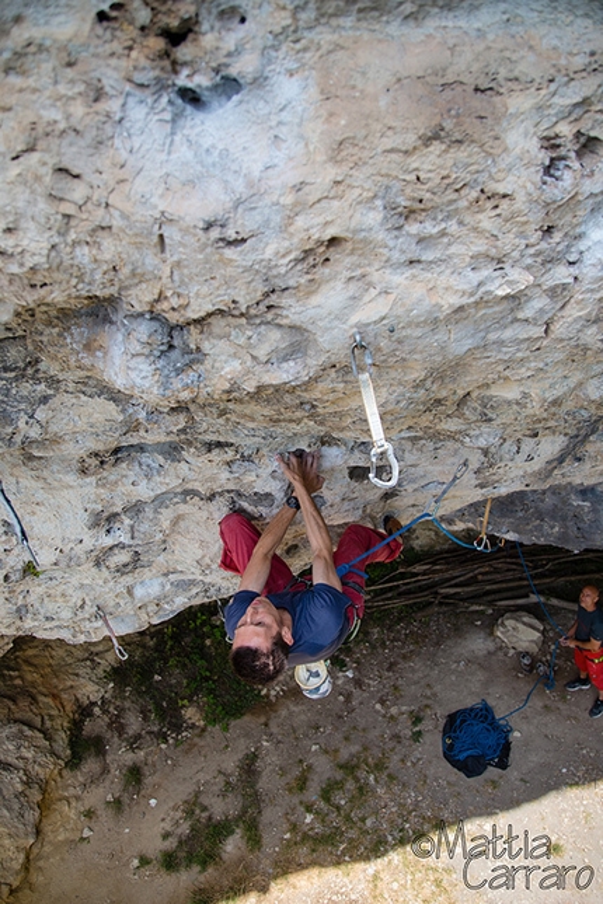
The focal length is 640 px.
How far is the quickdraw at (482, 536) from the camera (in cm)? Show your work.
Opposite edges: (488, 498), (487, 552)
True span ≈ 36.0 cm
Span in the image = √((488 - 487)² + (552 - 498)²) = 54 px
Depth = focal length × true span / span in the image = 640 × 36.0 / 54 = 426.7 cm
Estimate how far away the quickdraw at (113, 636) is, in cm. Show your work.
Opposite edges: (96, 606), (126, 661)
True span ≈ 40.2 cm
Span in the image = √((126 - 96)² + (661 - 606)²) = 63 px
Depth = focal length × true span / span in the image = 640 × 40.2 / 63 = 408.4 cm
